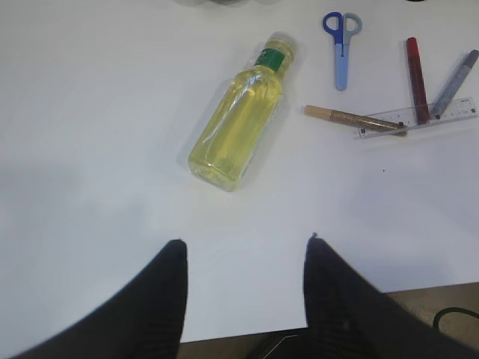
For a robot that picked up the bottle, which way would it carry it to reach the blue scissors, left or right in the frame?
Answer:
Right.
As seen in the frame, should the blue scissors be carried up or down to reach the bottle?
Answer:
Down.
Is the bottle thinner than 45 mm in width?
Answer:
No.
